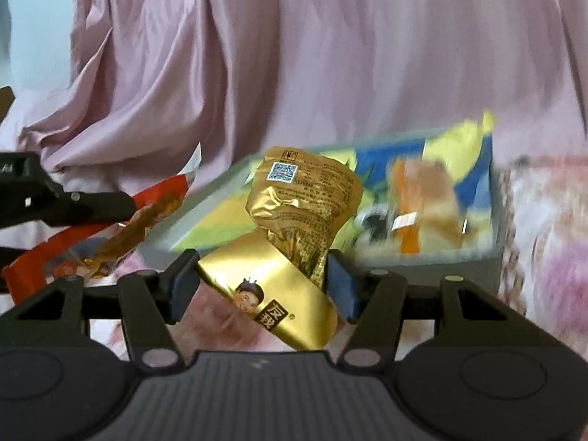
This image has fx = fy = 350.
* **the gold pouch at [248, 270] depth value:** 123 millimetres
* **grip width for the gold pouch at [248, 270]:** 25 millimetres
